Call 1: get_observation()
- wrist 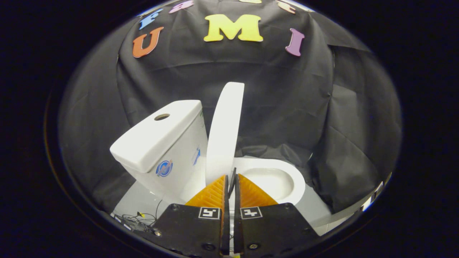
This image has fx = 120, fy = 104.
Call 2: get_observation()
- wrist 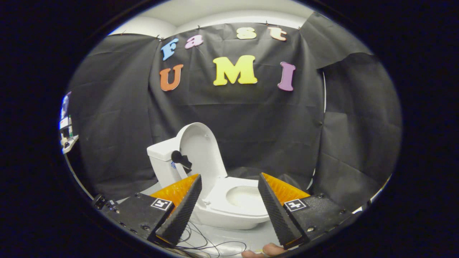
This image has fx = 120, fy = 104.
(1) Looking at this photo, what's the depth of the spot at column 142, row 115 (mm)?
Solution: 1011 mm
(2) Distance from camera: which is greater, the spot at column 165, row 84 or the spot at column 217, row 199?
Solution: the spot at column 165, row 84
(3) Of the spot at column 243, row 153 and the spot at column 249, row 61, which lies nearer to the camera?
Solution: the spot at column 249, row 61
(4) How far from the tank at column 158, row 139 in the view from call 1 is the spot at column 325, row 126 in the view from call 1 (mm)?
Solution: 1218 mm
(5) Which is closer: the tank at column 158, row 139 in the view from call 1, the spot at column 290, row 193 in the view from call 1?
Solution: the tank at column 158, row 139 in the view from call 1
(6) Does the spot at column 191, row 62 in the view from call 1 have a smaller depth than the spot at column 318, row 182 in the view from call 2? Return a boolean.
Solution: true
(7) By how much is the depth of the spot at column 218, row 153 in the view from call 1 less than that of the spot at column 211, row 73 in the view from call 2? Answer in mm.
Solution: 847 mm
